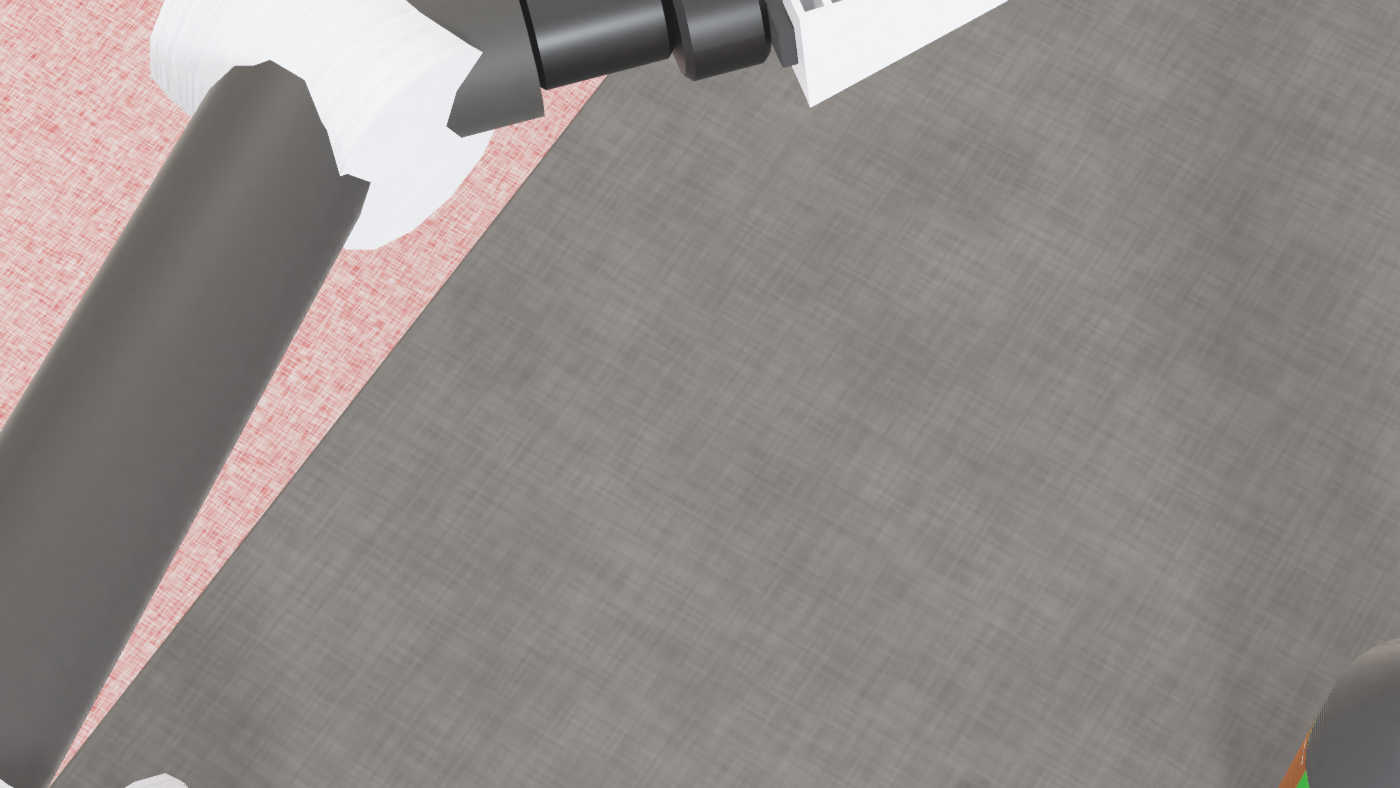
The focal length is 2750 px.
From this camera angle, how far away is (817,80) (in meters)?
0.954

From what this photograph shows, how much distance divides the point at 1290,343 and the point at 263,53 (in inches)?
21.12

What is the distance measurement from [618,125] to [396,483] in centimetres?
21.3

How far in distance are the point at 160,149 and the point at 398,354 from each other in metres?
0.987

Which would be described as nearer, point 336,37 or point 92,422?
point 92,422

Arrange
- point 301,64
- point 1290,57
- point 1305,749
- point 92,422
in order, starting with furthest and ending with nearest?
point 1290,57, point 1305,749, point 301,64, point 92,422

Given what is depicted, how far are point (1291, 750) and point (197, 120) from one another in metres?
0.540

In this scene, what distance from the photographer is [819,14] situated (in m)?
0.935

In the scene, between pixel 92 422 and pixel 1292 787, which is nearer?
pixel 92 422

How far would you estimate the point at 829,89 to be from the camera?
95.9 centimetres

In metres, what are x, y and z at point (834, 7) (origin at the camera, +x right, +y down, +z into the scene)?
(0.046, -0.131, 0.937)

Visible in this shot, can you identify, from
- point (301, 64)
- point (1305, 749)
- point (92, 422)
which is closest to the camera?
point (92, 422)

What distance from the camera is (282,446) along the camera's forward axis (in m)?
2.060

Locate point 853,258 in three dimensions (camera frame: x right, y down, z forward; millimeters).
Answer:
(71, -63, 1279)

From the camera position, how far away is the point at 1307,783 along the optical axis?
3.289ft

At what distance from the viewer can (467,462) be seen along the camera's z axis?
1230 millimetres

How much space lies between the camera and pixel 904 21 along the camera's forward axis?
956 millimetres

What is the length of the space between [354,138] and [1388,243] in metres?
0.567

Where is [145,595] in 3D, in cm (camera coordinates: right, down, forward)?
(-17.0, 6.2, 84.7)

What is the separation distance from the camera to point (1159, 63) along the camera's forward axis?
4.362ft

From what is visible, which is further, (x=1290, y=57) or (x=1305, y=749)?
(x=1290, y=57)

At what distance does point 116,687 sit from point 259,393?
3.687 feet

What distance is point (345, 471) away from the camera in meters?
1.227
